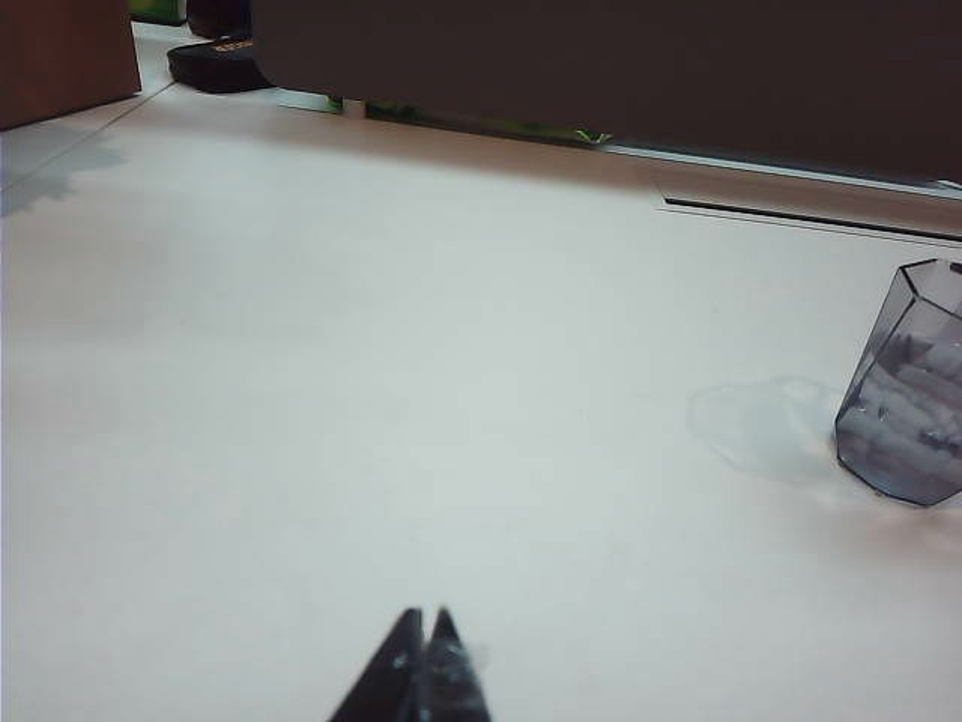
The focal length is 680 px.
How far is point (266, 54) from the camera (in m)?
0.723
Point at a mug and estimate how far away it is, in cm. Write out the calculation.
Position in the image: (908, 388)
Edge pixels: (898, 271), (898, 498)
Size in pixels = 498 − 271 = 227 px
Real size ≈ 11.4 cm
Distance from the camera = focal length × real size ÷ size in pixels = 680 × 11.4 ÷ 227 = 34.1 cm
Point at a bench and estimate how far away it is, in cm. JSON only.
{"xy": [376, 391], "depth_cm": 36.6}
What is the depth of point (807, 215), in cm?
68.5
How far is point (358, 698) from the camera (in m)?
0.079
